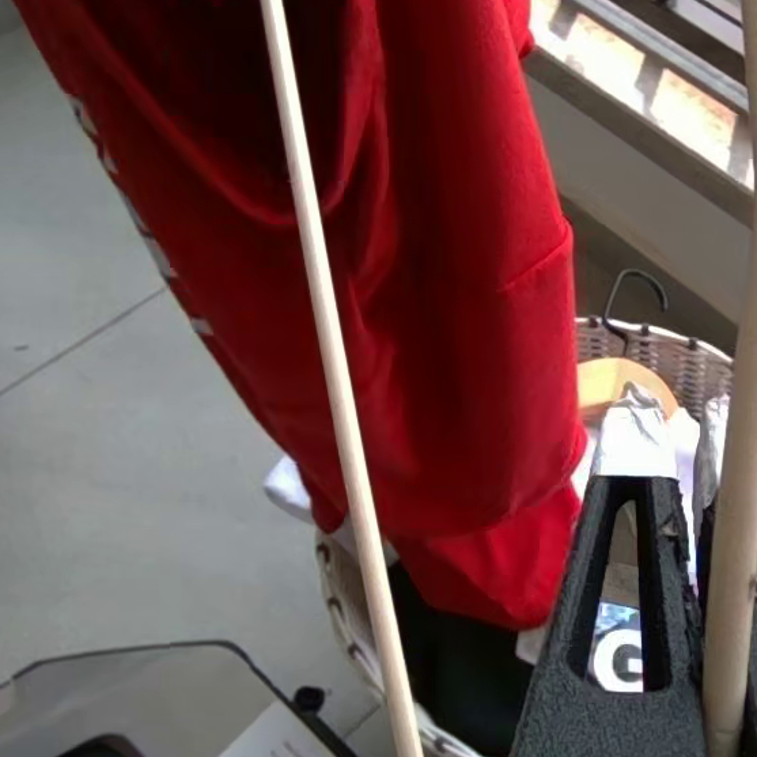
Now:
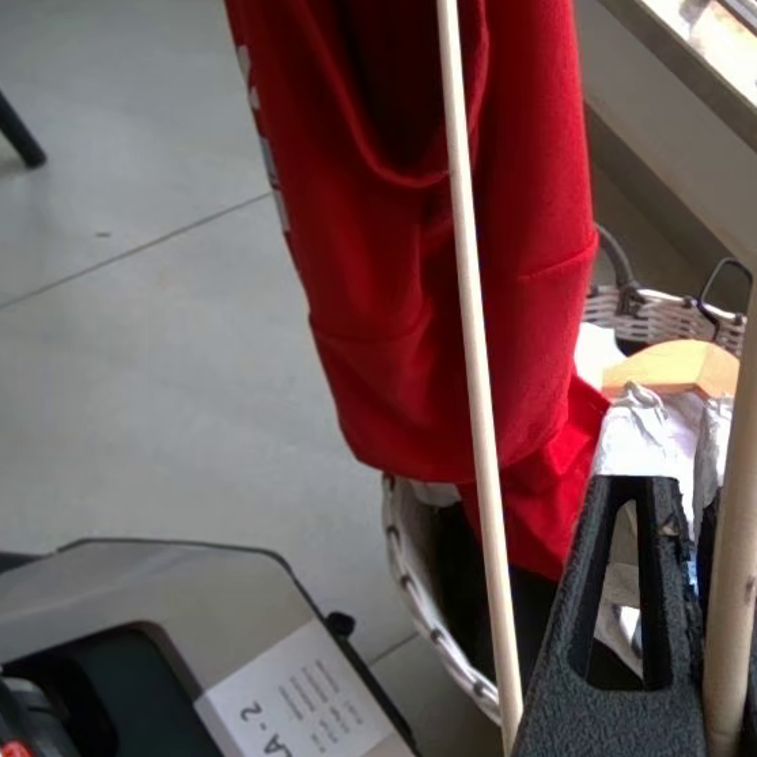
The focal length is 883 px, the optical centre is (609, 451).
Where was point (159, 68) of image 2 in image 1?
[52, 172]
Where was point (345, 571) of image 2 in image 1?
[307, 644]
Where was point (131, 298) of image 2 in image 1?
[59, 406]
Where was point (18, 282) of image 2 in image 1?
out of view
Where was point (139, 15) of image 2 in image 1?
[23, 122]
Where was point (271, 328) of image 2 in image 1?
[204, 411]
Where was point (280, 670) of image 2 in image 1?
out of view
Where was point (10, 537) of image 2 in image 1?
out of view
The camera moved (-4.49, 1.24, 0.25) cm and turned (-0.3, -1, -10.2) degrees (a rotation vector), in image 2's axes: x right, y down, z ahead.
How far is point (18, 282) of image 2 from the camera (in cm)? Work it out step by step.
Same point in image 1: out of view, so can't triangulate
Depth by eye ≈ 106.8 cm
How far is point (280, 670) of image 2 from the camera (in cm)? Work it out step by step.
Same point in image 1: out of view, so can't triangulate
Depth by eye ≈ 62.8 cm
